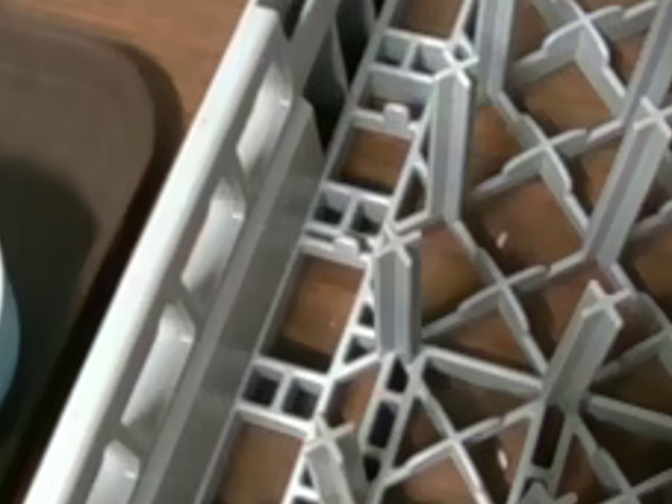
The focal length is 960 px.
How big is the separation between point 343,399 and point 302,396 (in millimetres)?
14

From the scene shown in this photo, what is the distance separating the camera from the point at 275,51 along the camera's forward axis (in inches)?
10.61

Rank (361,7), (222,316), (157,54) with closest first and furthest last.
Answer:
(222,316) < (361,7) < (157,54)

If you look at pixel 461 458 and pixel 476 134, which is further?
pixel 476 134

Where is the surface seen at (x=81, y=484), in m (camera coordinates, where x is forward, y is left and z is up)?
(0.216, 0.059, -0.054)

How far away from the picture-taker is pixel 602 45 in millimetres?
342

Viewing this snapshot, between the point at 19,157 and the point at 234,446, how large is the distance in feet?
0.472

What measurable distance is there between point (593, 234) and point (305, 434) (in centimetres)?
11.0

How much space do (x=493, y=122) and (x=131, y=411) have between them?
0.559 ft

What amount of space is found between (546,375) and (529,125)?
0.292 feet

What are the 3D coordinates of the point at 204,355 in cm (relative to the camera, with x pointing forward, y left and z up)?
(26.9, 3.7, -2.9)

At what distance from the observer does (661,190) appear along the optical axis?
1.079ft

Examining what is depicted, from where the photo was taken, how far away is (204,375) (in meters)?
0.274

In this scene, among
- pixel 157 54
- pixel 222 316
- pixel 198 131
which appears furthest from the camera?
pixel 157 54

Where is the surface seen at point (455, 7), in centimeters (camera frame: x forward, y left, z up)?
(37.5, -4.5, 9.2)

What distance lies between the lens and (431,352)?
0.304m

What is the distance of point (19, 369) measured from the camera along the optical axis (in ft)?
1.063

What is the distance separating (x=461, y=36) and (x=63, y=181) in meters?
0.155

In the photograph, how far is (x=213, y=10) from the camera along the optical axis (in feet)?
1.286

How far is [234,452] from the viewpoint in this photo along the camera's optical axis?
0.304 meters

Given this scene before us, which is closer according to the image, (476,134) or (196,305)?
(196,305)

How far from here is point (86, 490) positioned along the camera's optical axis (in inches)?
8.78

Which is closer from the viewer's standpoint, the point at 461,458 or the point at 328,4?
the point at 461,458
